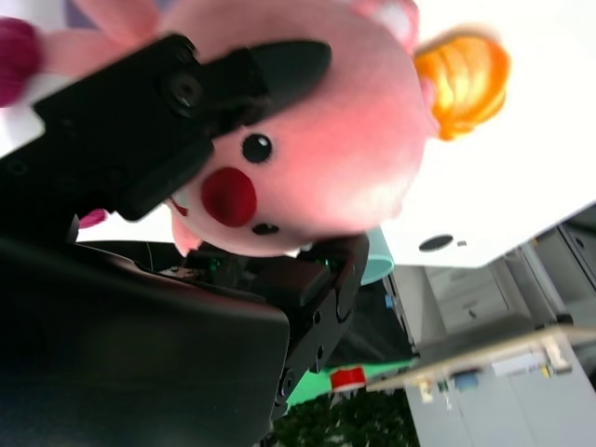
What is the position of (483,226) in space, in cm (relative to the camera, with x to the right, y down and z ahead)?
(28.6, 0.1, 57.0)

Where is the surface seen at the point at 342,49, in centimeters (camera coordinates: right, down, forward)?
(1.1, -4.8, 9.9)

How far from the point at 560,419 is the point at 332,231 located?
87.12 inches

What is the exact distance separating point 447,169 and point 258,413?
0.402 m

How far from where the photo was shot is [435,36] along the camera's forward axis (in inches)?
10.69

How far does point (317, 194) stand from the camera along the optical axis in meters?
0.106

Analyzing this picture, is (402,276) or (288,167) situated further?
(402,276)

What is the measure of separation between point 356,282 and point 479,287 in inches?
74.33

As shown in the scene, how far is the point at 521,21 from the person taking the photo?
0.893ft

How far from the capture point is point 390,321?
104.8 cm

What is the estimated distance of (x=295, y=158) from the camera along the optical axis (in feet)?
0.327

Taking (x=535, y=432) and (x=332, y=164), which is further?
(x=535, y=432)

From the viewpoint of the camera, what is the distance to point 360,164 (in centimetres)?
10.6

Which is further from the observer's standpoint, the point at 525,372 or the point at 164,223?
the point at 525,372

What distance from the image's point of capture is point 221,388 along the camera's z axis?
72 millimetres

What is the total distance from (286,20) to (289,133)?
2.9cm

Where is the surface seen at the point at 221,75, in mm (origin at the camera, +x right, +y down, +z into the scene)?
(-16, -31, 75)

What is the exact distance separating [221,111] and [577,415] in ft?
7.350

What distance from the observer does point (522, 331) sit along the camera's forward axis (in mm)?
1627

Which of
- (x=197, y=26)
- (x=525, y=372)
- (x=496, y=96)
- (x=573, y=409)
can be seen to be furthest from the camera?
(x=525, y=372)

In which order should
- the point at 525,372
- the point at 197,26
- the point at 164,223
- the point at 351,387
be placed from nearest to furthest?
the point at 197,26 → the point at 164,223 → the point at 351,387 → the point at 525,372

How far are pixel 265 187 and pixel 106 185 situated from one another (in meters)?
0.046

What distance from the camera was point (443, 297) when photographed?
6.354ft
